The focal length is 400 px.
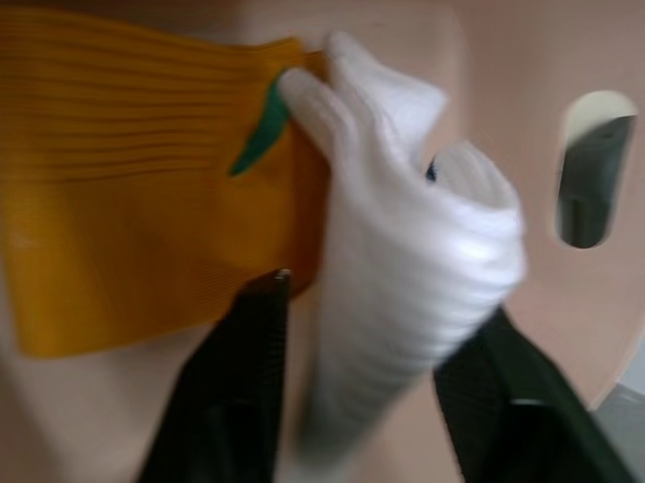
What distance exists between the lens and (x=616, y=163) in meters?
0.171

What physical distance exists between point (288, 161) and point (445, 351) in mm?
66

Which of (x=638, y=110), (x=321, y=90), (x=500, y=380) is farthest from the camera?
(x=638, y=110)

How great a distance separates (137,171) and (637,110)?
0.611 ft

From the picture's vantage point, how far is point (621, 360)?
0.172 meters

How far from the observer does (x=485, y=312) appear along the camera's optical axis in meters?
0.063

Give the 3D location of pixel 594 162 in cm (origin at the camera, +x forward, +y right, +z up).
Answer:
(17.7, 12.4, 3.6)

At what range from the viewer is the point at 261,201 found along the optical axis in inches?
4.31

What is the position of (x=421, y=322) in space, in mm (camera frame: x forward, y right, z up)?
(62, 16, -13)

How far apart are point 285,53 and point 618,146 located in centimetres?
15.2

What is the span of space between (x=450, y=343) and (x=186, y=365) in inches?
1.70

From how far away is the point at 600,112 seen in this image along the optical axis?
0.165 metres

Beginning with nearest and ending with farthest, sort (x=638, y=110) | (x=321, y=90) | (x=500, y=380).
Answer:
(x=500, y=380)
(x=321, y=90)
(x=638, y=110)

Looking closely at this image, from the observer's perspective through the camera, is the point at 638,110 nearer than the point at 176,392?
No

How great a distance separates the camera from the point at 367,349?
0.067 m

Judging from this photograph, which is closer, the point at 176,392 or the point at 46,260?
the point at 176,392

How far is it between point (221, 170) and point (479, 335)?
0.243 ft

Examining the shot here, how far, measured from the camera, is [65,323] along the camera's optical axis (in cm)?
9.7

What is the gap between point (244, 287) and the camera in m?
0.076

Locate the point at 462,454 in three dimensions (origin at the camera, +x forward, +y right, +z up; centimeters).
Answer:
(6.7, 2.4, -3.7)

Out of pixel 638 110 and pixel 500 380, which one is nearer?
pixel 500 380

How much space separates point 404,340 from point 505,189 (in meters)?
0.033

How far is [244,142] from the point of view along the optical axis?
0.343ft
